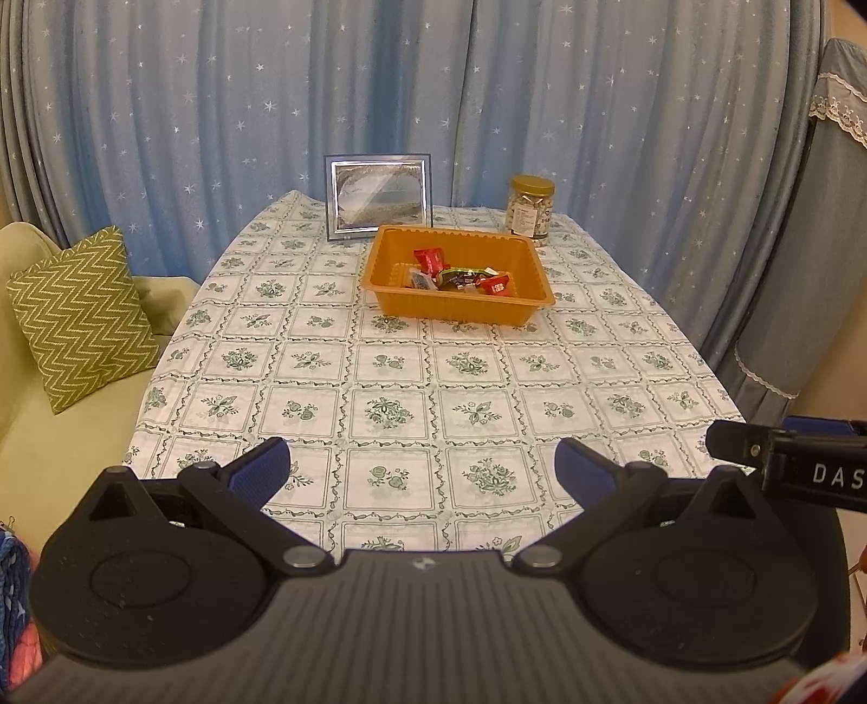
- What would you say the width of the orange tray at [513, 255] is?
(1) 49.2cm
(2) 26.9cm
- 2
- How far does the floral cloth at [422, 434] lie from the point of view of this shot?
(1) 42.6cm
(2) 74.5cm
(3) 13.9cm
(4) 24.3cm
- 1
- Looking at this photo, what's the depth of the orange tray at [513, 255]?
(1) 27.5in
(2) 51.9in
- 1
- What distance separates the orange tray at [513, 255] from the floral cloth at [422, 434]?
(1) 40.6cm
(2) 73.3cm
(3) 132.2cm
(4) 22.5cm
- 1
